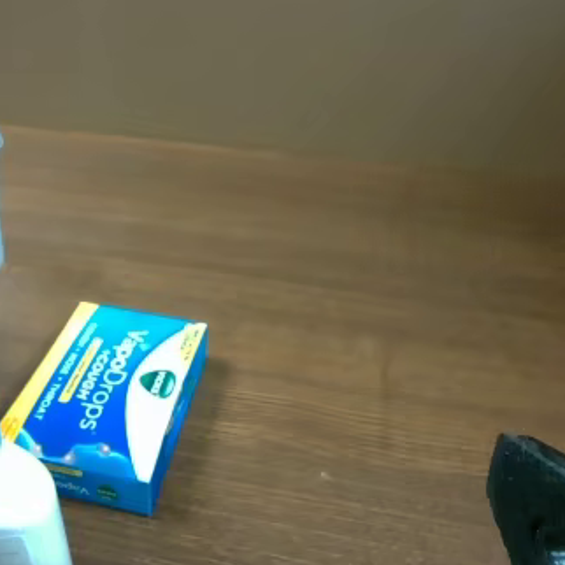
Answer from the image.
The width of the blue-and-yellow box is 8.1 centimetres.
